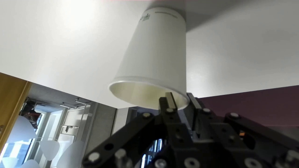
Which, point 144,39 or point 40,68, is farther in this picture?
point 40,68

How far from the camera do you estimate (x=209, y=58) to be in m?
0.238

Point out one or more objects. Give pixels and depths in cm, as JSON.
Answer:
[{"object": "white paper cup", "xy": [156, 51], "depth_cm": 14.0}]

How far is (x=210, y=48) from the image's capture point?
0.215 m

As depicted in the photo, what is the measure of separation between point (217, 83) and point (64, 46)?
0.287 meters

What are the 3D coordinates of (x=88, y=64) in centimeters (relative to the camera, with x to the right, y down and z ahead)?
(-11.8, -3.8, 32.4)

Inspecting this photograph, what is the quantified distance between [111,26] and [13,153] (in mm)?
4988

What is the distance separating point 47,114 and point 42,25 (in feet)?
18.056

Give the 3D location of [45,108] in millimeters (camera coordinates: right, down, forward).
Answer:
(-3057, 754, 4801)

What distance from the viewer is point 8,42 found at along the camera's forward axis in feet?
0.942

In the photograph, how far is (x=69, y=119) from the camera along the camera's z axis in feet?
15.358

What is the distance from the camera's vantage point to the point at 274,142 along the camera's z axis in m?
0.092

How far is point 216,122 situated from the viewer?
0.365 ft

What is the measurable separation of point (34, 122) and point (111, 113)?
2.610 meters

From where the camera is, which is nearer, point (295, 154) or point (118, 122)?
point (295, 154)

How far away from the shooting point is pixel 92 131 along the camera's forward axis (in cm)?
330.8

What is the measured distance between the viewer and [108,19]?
0.639 feet

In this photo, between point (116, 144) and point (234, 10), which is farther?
point (234, 10)
